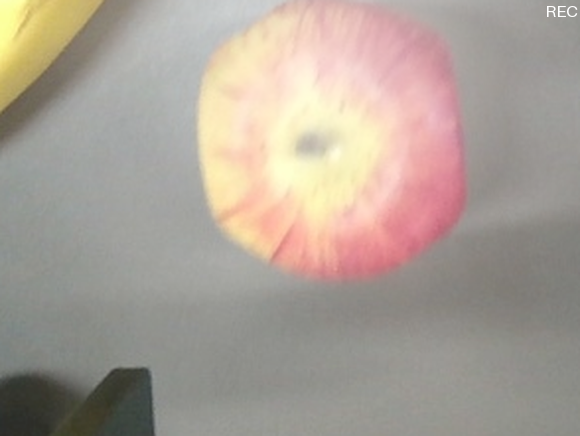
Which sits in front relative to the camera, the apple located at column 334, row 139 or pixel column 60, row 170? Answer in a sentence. Weighing the apple located at column 334, row 139 against pixel column 60, row 170 for camera distance, the nearer is the apple located at column 334, row 139.
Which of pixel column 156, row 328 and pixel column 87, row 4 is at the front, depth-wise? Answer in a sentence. Comparing pixel column 156, row 328 with pixel column 87, row 4, the nearer to the camera is pixel column 87, row 4.
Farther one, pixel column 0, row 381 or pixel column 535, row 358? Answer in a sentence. Of pixel column 0, row 381 and pixel column 535, row 358, the one farther from the camera is pixel column 0, row 381.
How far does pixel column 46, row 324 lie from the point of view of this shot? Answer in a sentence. Pixel column 46, row 324 appears at a camera distance of 267 mm.
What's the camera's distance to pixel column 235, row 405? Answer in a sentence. Pixel column 235, row 405 has a depth from the camera of 262 mm.
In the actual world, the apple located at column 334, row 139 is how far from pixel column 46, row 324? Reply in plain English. Straight-line distance, the apple located at column 334, row 139 to pixel column 46, row 324: 140 mm.
